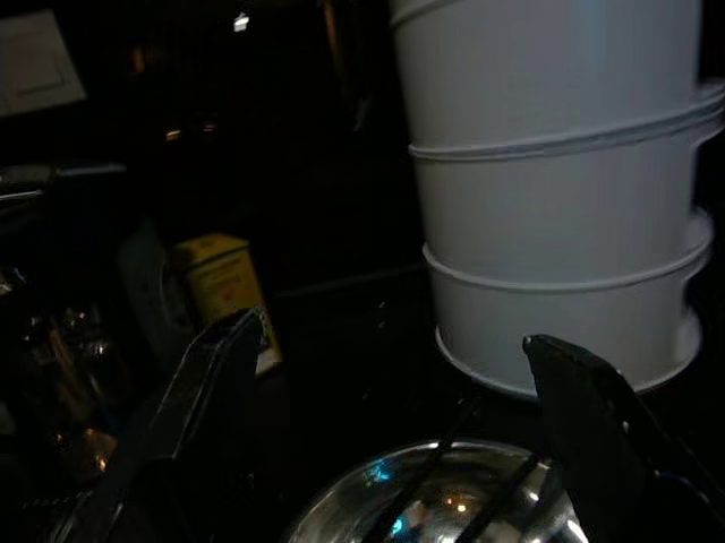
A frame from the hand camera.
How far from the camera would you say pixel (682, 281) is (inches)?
Roughly 13.2 inches from the viewpoint.
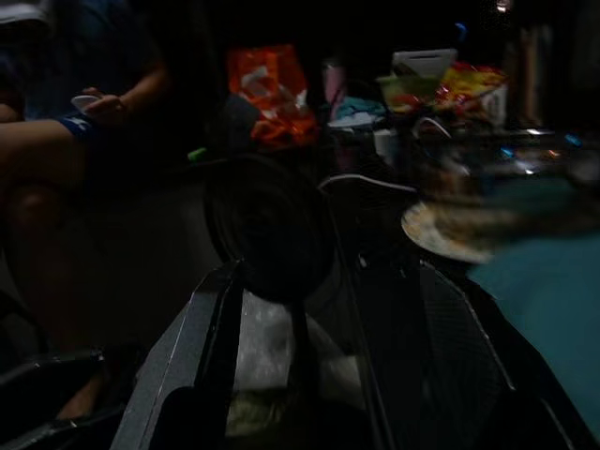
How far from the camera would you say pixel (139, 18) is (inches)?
Roughly 46.6 inches from the viewpoint.
